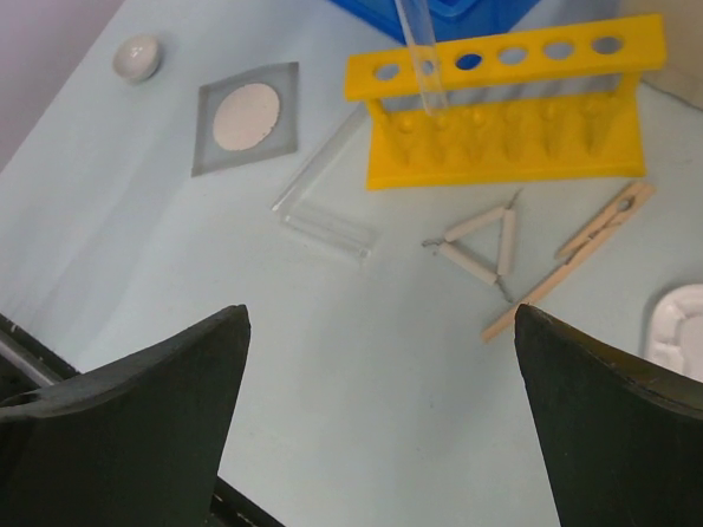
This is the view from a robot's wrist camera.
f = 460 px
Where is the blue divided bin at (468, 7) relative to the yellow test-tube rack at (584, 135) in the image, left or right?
Left
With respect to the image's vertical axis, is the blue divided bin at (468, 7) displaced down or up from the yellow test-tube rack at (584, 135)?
Up
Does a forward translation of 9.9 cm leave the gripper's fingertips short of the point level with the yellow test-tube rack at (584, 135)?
Yes
